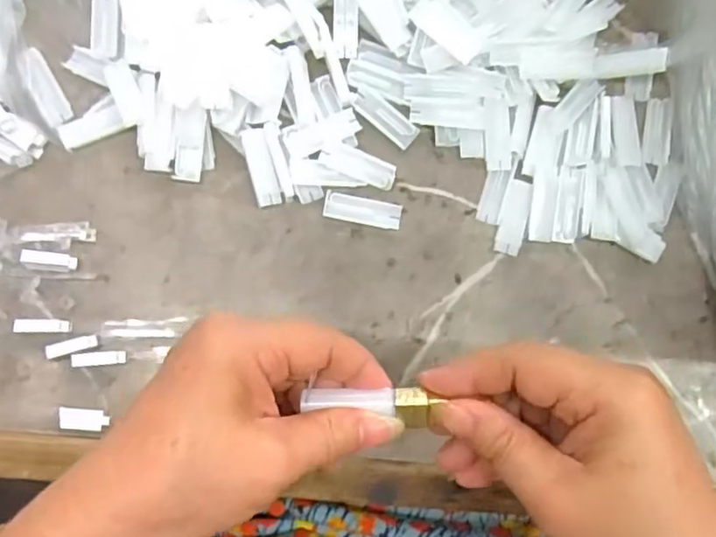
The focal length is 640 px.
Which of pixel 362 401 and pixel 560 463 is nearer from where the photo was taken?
pixel 560 463

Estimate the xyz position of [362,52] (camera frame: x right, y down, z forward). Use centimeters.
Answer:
(0.3, -12.2, 36.3)

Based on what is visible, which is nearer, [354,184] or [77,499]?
[77,499]

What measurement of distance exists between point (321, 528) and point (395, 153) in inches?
8.93

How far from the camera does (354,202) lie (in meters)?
0.351

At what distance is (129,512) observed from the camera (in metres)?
0.207

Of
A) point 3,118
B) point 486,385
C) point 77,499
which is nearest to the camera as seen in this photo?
point 77,499

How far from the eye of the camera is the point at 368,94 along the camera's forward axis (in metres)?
0.360

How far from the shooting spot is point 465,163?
1.185 ft

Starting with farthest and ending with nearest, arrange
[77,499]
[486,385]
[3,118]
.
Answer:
[3,118]
[486,385]
[77,499]

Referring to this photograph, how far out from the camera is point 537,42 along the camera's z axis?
347 millimetres

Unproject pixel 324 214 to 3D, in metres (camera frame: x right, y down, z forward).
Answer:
(-0.018, -0.029, 0.349)

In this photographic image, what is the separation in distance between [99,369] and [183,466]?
0.148m

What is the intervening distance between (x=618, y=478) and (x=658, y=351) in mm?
156

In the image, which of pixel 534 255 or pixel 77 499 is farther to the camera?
pixel 534 255

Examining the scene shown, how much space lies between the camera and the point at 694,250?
0.356m

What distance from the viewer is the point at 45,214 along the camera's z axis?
1.134 feet

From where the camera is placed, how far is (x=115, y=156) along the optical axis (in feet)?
1.149

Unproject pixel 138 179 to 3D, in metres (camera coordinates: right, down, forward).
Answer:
(-0.119, -0.048, 0.349)

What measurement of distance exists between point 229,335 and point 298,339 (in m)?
0.027

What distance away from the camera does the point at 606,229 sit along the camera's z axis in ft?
1.137

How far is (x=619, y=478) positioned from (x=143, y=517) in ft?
0.514

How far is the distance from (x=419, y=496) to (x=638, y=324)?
15.2cm
